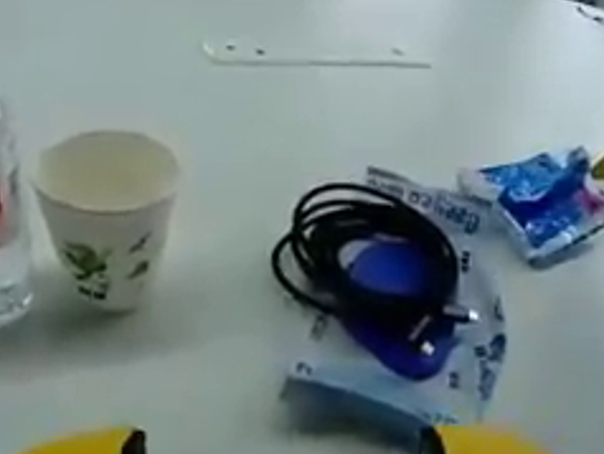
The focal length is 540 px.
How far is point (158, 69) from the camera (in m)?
0.52
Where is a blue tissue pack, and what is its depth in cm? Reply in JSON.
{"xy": [549, 201], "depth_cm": 40.2}
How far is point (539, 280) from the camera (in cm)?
36.2
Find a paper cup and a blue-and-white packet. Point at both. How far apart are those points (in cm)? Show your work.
Paper cup: at (107, 183), depth: about 27.3 cm
Blue-and-white packet: at (333, 366), depth: about 26.3 cm
Offset in the image plane: about 15.0 cm
Depth offset = 27.3 - 26.3 = 1.0 cm
Total distance = sqrt(offset in the image plane^2 + depth offset^2) = sqrt(15.0^2 + 1.0^2) = 15.0 cm
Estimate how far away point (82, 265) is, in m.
0.25
